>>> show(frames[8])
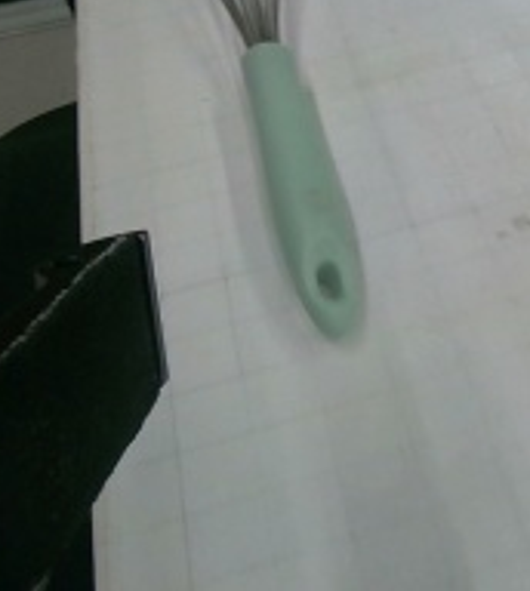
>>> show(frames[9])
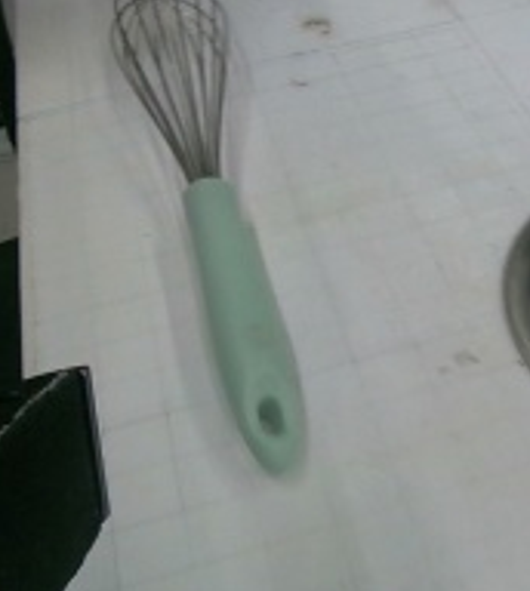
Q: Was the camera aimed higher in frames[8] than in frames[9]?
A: no
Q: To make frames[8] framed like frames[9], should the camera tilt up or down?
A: up
